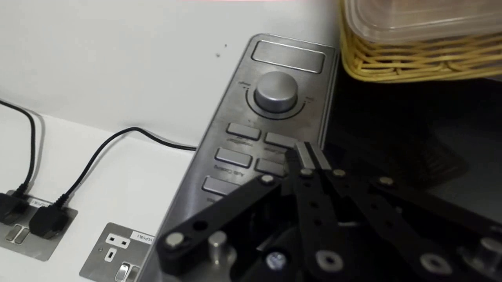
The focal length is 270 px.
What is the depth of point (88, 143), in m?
0.541
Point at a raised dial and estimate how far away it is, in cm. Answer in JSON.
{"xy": [276, 89], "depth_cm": 19.5}
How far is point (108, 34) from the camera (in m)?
0.334
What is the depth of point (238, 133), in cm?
18.5
